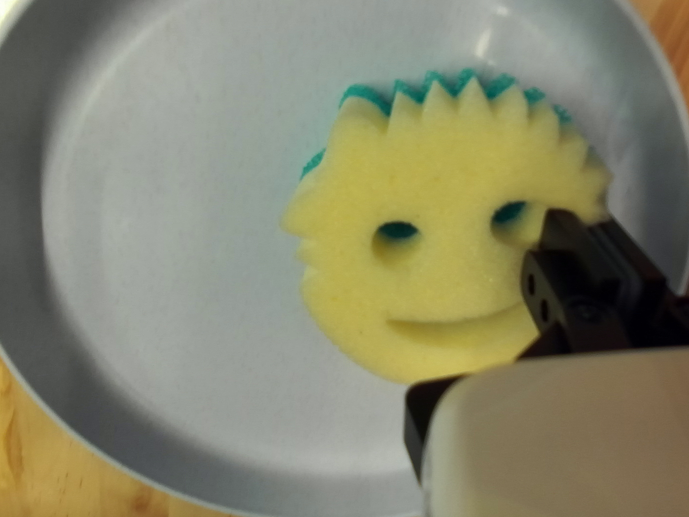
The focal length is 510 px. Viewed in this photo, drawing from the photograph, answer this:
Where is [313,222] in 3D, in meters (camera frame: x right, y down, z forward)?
(-0.009, -0.011, 0.151)

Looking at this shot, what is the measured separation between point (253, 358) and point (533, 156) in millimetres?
143

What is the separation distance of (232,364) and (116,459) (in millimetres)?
62

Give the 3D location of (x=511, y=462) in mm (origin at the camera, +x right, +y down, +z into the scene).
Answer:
(22, 26, 65)

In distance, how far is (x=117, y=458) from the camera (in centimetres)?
22.1

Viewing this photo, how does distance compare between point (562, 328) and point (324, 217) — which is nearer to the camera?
point (562, 328)

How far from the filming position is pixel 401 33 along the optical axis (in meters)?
0.157

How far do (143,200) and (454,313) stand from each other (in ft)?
0.381

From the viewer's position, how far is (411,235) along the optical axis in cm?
16.1

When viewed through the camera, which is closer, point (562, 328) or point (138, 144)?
point (562, 328)

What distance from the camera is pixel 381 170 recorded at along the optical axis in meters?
0.142

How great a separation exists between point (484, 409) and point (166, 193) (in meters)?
0.147

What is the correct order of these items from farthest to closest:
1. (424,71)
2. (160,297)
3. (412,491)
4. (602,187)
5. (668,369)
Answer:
(412,491) > (160,297) > (424,71) > (602,187) > (668,369)

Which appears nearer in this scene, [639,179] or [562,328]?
[562,328]

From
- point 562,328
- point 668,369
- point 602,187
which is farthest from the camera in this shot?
point 602,187

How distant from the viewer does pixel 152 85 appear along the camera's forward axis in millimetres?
165

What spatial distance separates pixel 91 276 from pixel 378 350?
4.57 inches

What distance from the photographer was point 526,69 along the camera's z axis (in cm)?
16.2

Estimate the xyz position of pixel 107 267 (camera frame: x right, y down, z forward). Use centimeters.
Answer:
(-9.0, 0.4, 19.9)

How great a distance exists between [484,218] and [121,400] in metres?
0.177

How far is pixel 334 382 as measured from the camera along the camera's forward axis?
9.02 inches

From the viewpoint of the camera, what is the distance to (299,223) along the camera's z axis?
151 mm

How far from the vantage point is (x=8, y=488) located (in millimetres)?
268
